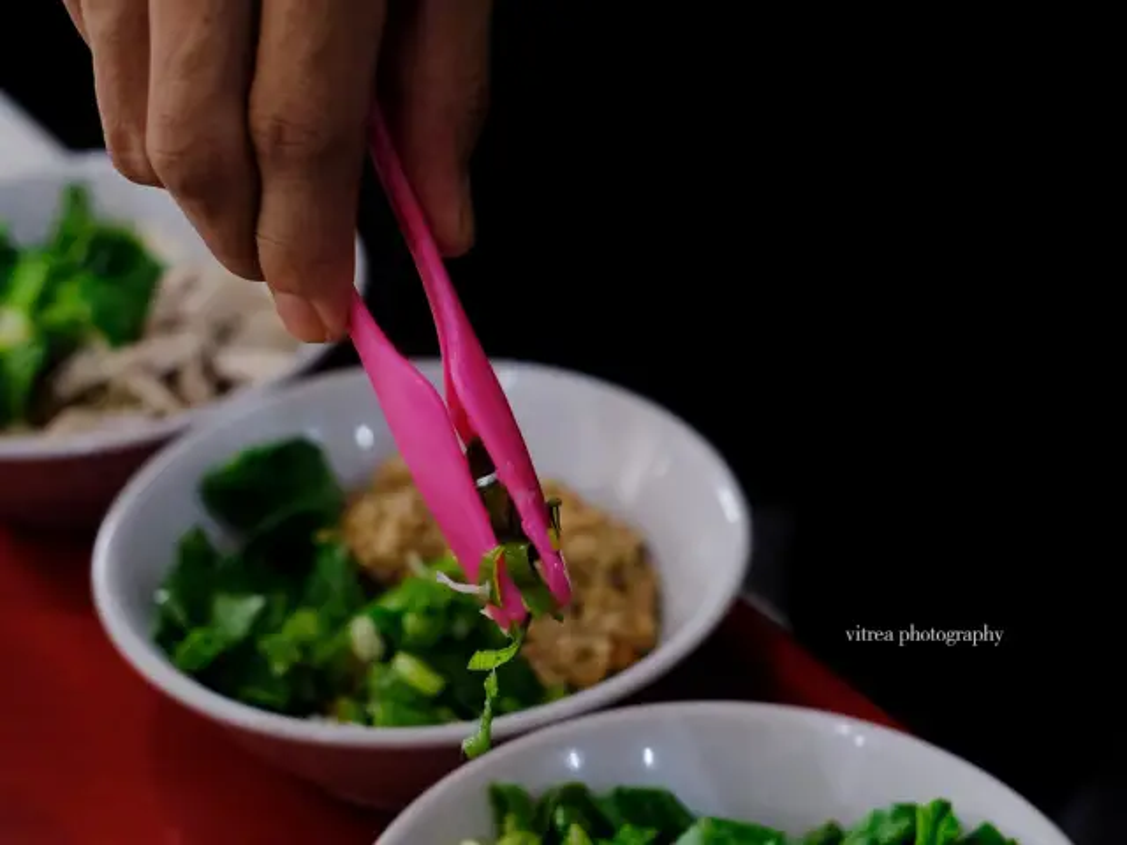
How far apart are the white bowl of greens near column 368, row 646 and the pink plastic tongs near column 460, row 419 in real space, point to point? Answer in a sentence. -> The straight-line distance between the white bowl of greens near column 368, row 646 and the pink plastic tongs near column 460, row 419 is 3.7 in.
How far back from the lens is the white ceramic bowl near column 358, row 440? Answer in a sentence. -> The white ceramic bowl near column 358, row 440 sits 22.8 in from the camera.
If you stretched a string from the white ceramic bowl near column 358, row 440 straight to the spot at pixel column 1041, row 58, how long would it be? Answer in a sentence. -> The distance of the white ceramic bowl near column 358, row 440 from the spot at pixel column 1041, row 58 is about 8.3 in.
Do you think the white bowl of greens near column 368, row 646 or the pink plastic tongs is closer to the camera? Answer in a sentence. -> Between the white bowl of greens near column 368, row 646 and the pink plastic tongs, the one more in the foreground is the pink plastic tongs.
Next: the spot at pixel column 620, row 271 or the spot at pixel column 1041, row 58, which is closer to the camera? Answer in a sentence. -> Checking the spot at pixel column 620, row 271 against the spot at pixel column 1041, row 58, the one with less depth is the spot at pixel column 1041, row 58.
